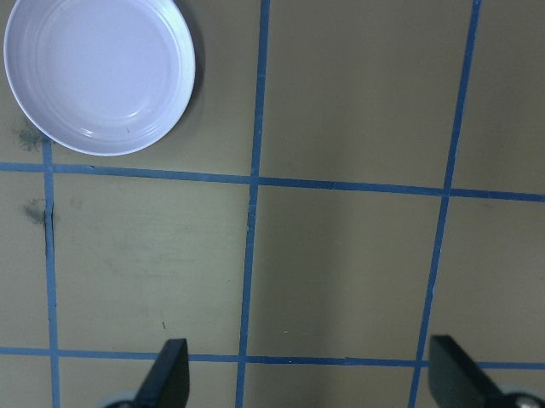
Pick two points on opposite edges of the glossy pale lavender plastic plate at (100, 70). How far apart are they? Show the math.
Real span ≈ 19.3 cm
Opposite edges: (8, 77), (193, 77)
Span in pixels = 193 − 8 = 185 px
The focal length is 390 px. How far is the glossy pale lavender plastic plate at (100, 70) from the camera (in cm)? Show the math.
Depth = focal length × real span ÷ span in pixels = 390 × 19.3 ÷ 185 = 40.7 cm
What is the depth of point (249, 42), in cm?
44.4
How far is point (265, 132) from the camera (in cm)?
46.4
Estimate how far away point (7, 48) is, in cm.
40.5
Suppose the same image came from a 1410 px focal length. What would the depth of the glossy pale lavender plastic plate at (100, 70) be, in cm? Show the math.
Depth = focal length × real span ÷ span in pixels = 1410 × 19.3 ÷ 185 = 147.1 cm
